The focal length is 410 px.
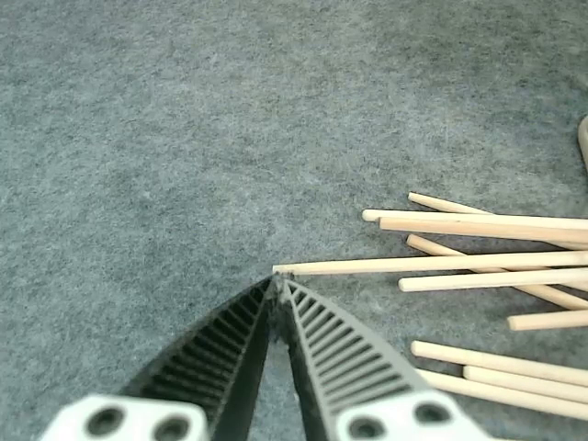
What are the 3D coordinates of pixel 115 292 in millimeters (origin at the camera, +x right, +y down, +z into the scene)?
(-84, 35, 197)

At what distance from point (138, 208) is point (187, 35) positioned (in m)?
0.135

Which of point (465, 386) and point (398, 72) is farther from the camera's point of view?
point (398, 72)

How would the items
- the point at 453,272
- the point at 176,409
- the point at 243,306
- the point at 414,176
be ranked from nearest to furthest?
1. the point at 176,409
2. the point at 243,306
3. the point at 453,272
4. the point at 414,176

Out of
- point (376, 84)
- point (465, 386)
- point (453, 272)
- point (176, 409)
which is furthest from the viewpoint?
point (376, 84)

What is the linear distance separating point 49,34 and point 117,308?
23.3 cm

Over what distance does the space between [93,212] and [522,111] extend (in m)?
0.230

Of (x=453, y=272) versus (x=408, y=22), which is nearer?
(x=453, y=272)

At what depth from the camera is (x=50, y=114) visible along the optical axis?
0.864ft

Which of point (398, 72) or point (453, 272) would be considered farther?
point (398, 72)

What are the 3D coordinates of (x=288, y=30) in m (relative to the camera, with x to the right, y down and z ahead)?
(-0.003, -0.122, 0.272)

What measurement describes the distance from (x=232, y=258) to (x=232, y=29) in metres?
0.168

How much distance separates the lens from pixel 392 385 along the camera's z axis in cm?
8.4

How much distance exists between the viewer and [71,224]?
220 millimetres

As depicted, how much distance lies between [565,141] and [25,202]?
0.932 ft

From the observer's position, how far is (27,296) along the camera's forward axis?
0.203m

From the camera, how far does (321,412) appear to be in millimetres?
80

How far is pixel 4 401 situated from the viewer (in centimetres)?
17.9

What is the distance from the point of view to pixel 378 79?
0.240 m

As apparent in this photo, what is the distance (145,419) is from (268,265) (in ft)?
0.400

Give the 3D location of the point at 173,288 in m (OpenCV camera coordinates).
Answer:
(-0.056, 0.033, 0.194)

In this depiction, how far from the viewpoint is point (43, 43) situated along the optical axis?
302mm

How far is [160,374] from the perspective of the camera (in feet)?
0.287
